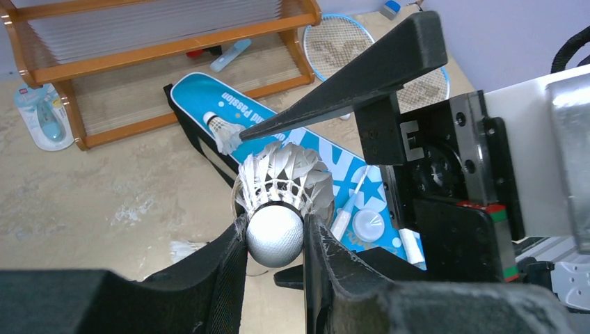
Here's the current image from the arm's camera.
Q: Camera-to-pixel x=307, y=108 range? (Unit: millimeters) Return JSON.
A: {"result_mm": 157}
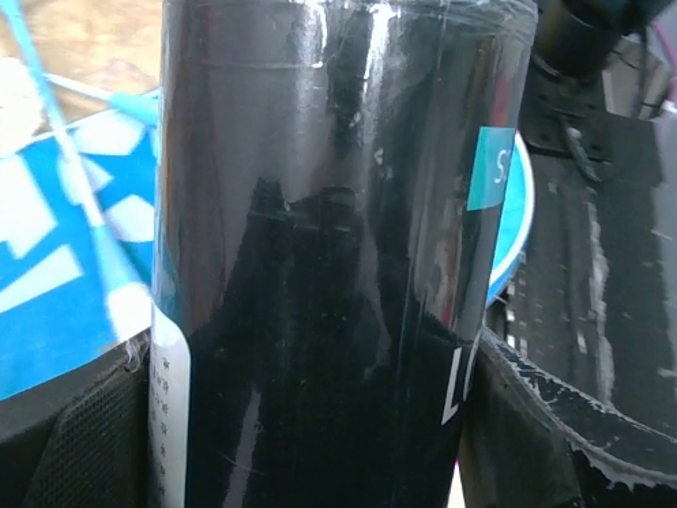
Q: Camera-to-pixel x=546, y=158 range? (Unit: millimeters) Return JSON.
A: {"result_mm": 434}
